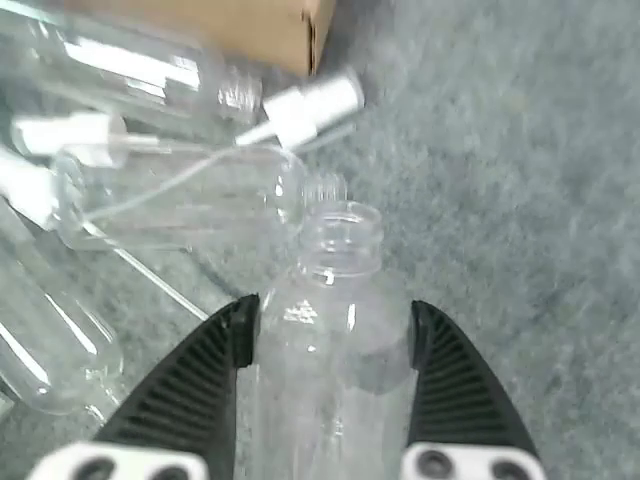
> what length is the bottle at (167,195)
0.131 meters
> I'd like to know the width of the bottle at (167,195).
0.045 meters
